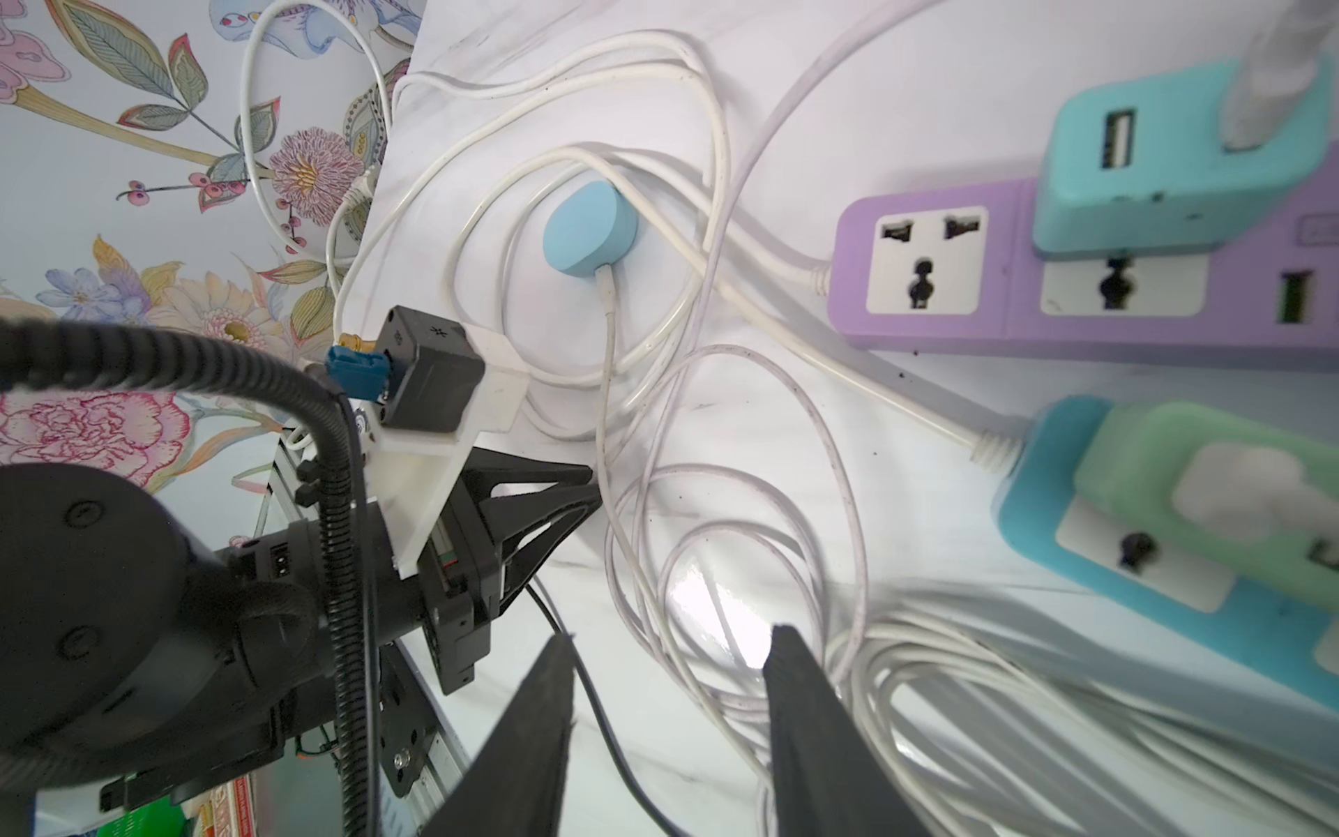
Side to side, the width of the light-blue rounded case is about 0.057m.
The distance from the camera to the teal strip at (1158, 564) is 0.123m.
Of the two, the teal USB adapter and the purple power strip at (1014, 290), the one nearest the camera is the teal USB adapter.
